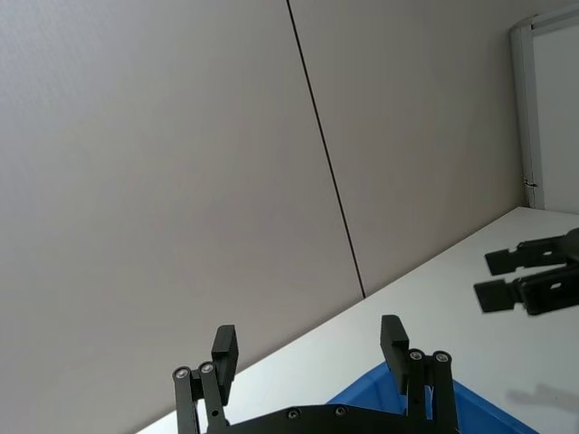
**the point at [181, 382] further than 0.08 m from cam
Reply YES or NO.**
YES.

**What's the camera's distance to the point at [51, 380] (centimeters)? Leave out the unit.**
41.6

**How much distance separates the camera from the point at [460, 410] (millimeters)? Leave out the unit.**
315

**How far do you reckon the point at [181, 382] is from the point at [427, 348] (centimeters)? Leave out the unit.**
39.8

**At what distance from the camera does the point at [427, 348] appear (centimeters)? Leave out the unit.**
46.5

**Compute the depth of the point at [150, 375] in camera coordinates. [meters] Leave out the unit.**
0.468

